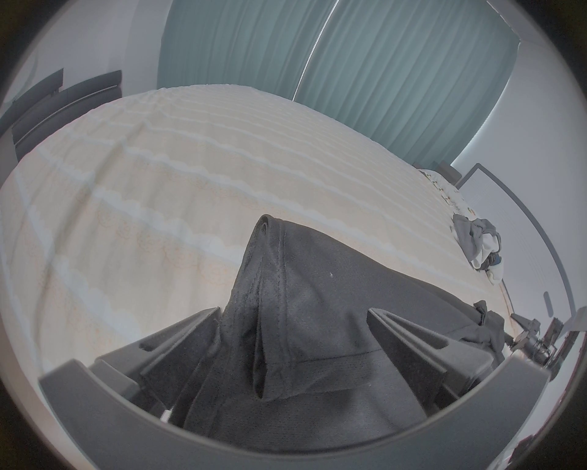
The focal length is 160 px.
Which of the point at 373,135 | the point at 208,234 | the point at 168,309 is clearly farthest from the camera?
the point at 373,135

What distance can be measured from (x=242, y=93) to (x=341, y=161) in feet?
2.147

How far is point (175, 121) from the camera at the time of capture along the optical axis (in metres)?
0.208

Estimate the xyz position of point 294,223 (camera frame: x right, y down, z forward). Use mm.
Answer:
(1, -11, 149)

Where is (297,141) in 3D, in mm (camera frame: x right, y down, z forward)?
(11, -202, 311)

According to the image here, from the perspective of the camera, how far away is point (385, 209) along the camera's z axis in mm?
261

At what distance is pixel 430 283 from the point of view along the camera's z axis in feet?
0.603

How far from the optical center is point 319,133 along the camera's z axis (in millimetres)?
434

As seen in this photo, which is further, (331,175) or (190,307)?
(331,175)

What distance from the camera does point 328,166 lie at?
277 mm

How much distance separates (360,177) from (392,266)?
213 millimetres

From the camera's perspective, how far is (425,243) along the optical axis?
25.2cm

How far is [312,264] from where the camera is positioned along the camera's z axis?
0.123 metres

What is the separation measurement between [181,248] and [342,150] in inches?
17.62

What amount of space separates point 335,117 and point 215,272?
1577 mm

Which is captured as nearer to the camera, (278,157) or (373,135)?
(278,157)

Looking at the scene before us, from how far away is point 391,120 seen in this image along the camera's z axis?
1076 millimetres

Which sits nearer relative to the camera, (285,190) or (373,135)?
(285,190)

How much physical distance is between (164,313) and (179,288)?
1.8cm

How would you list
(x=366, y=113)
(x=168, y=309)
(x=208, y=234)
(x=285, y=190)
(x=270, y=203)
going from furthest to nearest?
(x=366, y=113) > (x=285, y=190) > (x=270, y=203) > (x=208, y=234) > (x=168, y=309)

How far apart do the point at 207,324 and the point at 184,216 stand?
89 mm

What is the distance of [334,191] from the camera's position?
0.224 m

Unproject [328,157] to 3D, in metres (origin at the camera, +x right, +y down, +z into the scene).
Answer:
(0.075, -0.165, 0.312)
